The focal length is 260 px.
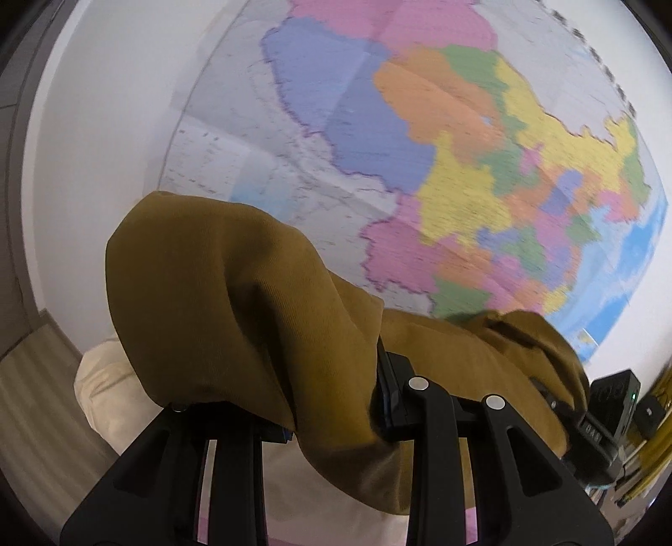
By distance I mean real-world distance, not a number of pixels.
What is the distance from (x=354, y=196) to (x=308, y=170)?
0.068 m

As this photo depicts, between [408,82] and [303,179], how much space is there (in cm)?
19.2

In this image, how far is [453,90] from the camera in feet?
0.852

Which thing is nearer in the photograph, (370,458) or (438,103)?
(370,458)

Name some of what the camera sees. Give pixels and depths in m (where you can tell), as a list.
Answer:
- cream pillow (101,378)
- wall map (420,147)
- garment (235,286): 0.068 m

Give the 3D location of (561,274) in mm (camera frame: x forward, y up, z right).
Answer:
(345, -2, 410)

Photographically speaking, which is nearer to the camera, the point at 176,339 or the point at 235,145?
the point at 176,339

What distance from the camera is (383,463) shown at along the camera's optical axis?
72 mm

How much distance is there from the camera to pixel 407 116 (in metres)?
0.277

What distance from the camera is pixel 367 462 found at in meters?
0.071

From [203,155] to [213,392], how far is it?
351mm

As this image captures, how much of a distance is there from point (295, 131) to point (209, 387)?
30.5cm

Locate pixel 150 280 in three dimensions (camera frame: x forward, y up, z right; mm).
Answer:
(62, -2, -56)

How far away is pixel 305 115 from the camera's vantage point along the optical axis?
0.277m

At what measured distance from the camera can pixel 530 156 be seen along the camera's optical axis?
284 mm

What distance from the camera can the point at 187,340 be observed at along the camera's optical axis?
6.5 cm

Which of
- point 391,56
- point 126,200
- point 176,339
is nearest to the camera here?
point 176,339

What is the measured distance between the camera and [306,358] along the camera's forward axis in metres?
0.069
